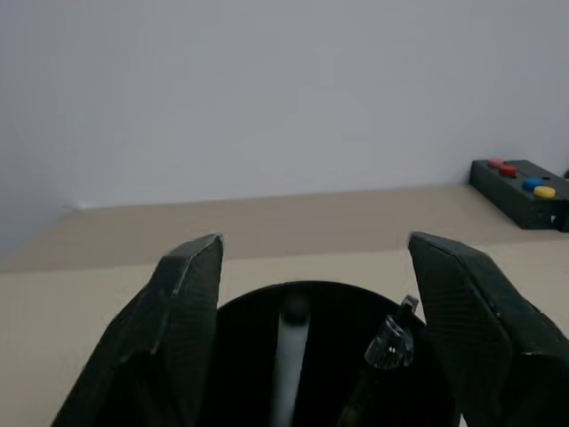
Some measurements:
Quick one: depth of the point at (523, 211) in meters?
about 0.427 meters

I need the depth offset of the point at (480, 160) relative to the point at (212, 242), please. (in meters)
about 0.453 meters

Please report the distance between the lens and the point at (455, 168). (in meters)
about 0.555 meters

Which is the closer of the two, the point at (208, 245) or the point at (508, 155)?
the point at (208, 245)

